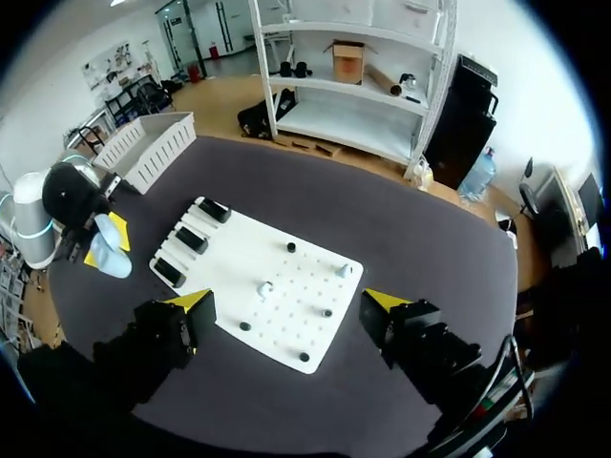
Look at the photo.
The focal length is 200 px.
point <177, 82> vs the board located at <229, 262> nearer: The board located at <229, 262>
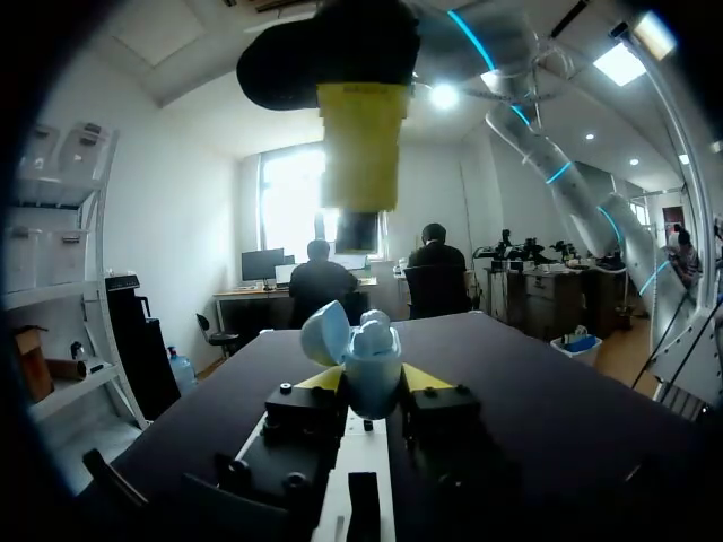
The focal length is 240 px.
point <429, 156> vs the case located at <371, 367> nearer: The case located at <371, 367>
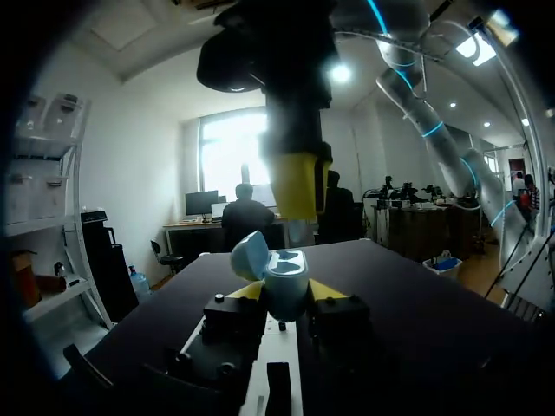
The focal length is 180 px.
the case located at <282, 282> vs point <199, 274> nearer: The case located at <282, 282>
